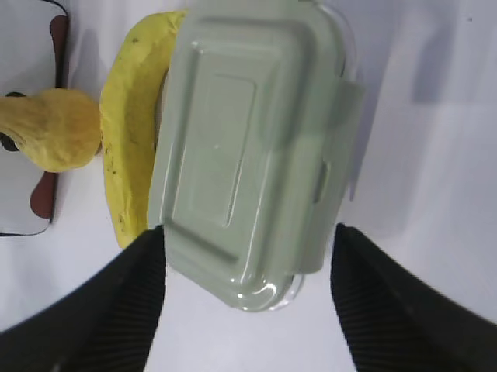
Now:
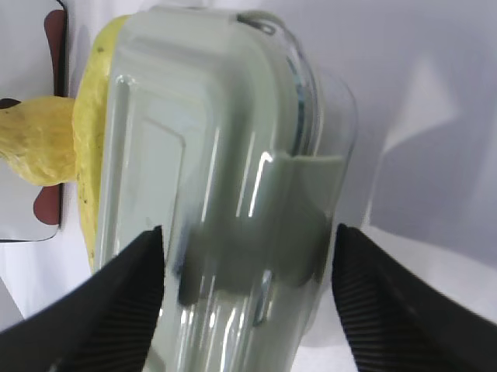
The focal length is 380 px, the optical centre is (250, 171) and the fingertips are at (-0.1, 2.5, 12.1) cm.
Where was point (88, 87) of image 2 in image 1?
[120, 72]
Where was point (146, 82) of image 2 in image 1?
[218, 43]
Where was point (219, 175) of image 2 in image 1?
[291, 100]
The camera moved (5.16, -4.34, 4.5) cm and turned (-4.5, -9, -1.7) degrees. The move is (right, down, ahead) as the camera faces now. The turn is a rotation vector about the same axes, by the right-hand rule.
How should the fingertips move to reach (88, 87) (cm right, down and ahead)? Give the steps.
Match in image 1: (120, 72)
Lens distortion: small
With the camera's turn undone = (120, 72) rotated by (4.5, 9, 1.7) degrees = (185, 41)
Shift in x = 185 - 88 = 97 px
Pixels from centre = 185 - 250 = -65 px
Depth = (focal length · move right - pixels from centre · move ahead) / shift = (380 · 5.16 - (-65) · 4.5) / 97 = (1960.8 - (-292.5)) / 97 = 2253.3 / 97 = 23.2 cm
Right of the camera = (x - centre x) · depth / focal length = (88 - 250) · 23.2 / 380 = -9.9 cm
Down from the camera = (y - centre y) · depth / focal length = (87 - 171) · 23.2 / 380 = -5.1 cm
Offset = (right, down, depth) - fingertips = (-9.9, -5.1, 23.2) - (-0.1, 2.5, 12.1) = (-9.8, -7.6, 11.1) cm
If I closed now, would that point be between the fingertips? no
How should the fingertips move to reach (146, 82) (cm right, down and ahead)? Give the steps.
Match in image 1: (218, 43)
Lens distortion: small
With the camera's turn undone = (218, 43) rotated by (4.5, 9, 1.7) degrees = (282, 9)
Shift in x = 282 - 146 = 136 px
Pixels from centre = 282 - 250 = 32 px
Depth = (focal length · move right - pixels from centre · move ahead) / shift = (380 · 5.16 - 32 · 4.5) / 136 = (1960.8 - 144) / 136 = 1816.8 / 136 = 13.4 cm
Right of the camera = (x - centre x) · depth / focal length = (146 - 250) · 13.4 / 380 = -3.7 cm
Down from the camera = (y - centre y) · depth / focal length = (82 - 171) · 13.4 / 380 = -3.1 cm
Offset = (right, down, depth) - fingertips = (-3.7, -3.1, 13.4) - (-0.1, 2.5, 12.1) = (-3.6, -5.6, 1.3) cm
If I closed now, would that point be between the fingertips? no
